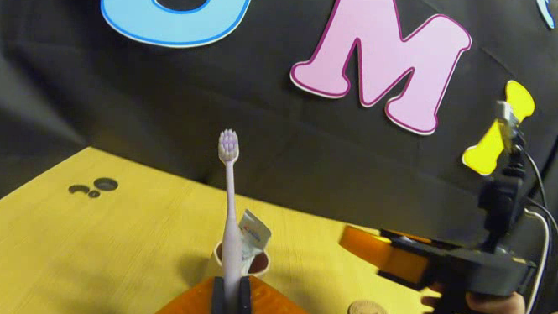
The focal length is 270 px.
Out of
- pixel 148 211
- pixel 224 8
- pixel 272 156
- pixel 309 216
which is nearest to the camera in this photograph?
pixel 224 8

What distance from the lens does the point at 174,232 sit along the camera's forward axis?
433 millimetres

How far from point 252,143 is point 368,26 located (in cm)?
34.6

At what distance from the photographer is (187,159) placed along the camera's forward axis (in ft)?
1.879

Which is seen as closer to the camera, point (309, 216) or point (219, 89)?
point (219, 89)

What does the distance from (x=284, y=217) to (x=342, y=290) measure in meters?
0.243

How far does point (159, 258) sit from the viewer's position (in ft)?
1.180

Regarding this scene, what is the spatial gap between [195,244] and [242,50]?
0.393m

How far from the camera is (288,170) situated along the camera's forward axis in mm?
582

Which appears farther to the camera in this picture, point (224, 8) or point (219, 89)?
point (219, 89)

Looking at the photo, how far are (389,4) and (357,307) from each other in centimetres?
61.5

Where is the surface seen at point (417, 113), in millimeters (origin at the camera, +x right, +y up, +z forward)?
(290, 100, 499)

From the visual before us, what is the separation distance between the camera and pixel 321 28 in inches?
16.45

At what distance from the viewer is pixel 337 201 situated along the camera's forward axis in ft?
2.053

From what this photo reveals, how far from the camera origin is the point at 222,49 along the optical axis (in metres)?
0.433

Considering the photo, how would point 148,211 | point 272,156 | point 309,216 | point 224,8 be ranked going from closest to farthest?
point 224,8 → point 148,211 → point 272,156 → point 309,216

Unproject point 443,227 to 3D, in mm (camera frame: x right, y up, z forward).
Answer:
(525, -240, 701)

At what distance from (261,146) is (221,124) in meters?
0.096

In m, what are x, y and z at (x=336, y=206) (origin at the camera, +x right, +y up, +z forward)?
(0.143, -0.136, 0.634)

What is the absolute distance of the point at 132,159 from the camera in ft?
1.892

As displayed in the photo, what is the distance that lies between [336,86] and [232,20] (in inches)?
8.95

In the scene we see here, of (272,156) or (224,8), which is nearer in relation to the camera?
(224,8)

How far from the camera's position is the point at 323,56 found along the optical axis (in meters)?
0.442
